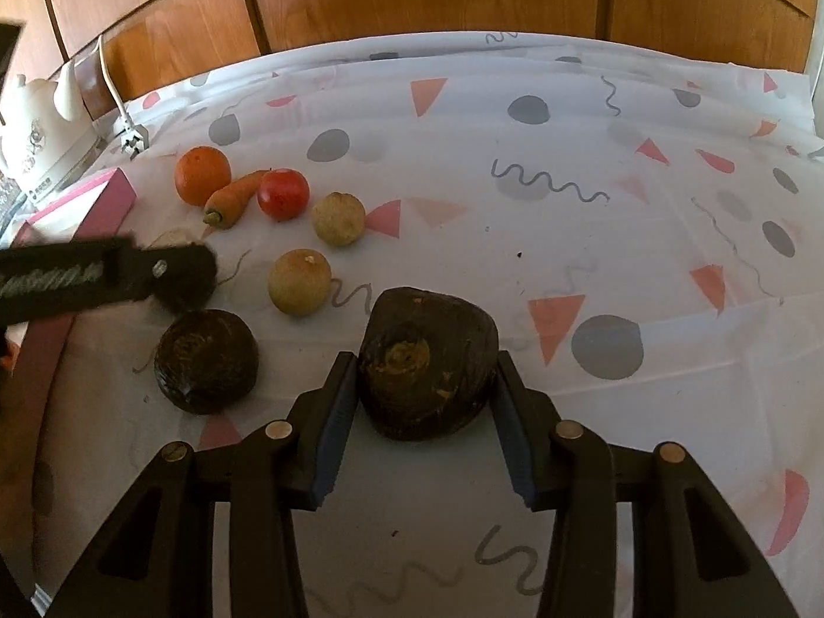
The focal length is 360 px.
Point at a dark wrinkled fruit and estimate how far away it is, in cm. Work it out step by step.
Pixel: (428, 353)
Edges: (412, 440), (441, 294)
Size in pixels = √((441 - 412)² + (440 - 294)²) = 149 px
Physical size ≈ 4.5 cm
Distance = focal length · physical size / size in pixels = 360 · 4.5 / 149 = 10.9 cm
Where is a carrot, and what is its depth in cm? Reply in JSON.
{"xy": [225, 205], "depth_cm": 18.0}
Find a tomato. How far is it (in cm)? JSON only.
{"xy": [284, 190], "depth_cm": 17.6}
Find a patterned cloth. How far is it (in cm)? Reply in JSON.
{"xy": [656, 234], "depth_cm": 15.6}
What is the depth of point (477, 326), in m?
0.105
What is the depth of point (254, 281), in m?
0.159
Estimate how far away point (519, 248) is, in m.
0.158
